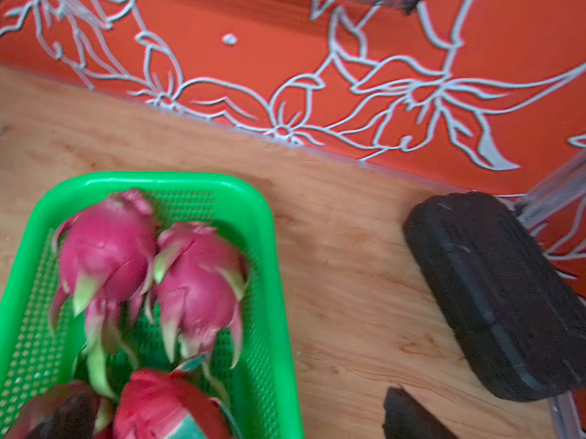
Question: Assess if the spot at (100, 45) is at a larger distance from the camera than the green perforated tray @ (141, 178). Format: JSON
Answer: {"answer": true}

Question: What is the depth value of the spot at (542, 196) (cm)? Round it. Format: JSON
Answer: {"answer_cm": 62}

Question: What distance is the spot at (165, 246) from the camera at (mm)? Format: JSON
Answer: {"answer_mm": 319}

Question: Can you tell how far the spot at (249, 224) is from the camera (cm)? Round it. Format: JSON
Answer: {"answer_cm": 38}

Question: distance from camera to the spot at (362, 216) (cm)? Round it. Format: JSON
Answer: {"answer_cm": 53}

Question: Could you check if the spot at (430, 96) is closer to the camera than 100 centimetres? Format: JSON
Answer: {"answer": true}

